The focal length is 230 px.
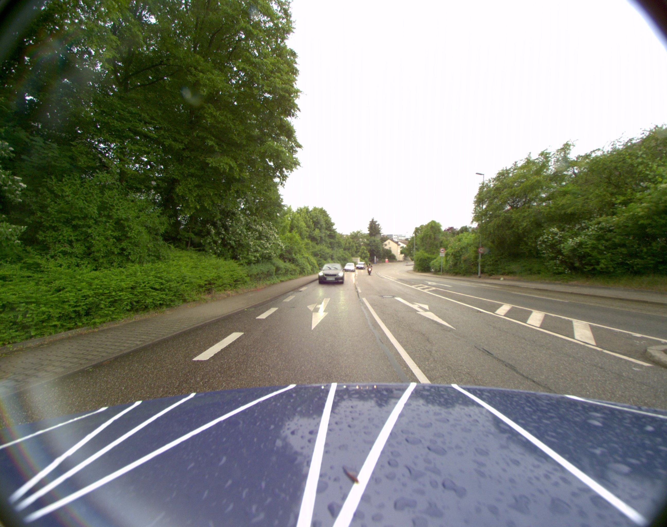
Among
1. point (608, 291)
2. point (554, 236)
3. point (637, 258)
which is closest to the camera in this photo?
point (637, 258)

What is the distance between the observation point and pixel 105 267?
624cm

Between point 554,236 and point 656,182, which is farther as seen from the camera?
point 554,236

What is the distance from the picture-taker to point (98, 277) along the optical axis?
5899 millimetres

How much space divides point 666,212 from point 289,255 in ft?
76.4

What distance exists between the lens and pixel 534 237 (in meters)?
16.3

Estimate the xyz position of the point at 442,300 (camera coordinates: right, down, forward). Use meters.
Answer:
(4.87, 1.55, 10.59)

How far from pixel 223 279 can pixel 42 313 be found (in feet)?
17.7

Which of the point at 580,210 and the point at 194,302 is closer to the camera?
the point at 194,302

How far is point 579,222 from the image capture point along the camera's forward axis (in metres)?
14.9

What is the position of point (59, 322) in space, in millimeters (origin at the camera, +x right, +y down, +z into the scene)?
(-5617, 1146, 4784)

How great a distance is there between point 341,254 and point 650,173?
4987 cm

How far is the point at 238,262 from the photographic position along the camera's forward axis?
12658mm

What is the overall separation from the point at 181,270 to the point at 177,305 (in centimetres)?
116

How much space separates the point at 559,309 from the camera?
8.58m

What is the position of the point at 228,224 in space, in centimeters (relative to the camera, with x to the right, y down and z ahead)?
(-556, -216, 1219)

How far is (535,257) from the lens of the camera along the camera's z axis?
1847 centimetres

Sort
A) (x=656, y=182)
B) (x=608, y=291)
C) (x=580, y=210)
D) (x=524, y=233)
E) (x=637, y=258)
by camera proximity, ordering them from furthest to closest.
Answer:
(x=524, y=233) > (x=580, y=210) > (x=608, y=291) > (x=637, y=258) > (x=656, y=182)

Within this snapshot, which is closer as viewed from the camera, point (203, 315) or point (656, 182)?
point (203, 315)

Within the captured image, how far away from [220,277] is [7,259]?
17.6ft

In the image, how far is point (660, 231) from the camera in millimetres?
10000

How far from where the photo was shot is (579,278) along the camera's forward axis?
14.5 meters

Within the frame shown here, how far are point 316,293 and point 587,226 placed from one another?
618 inches
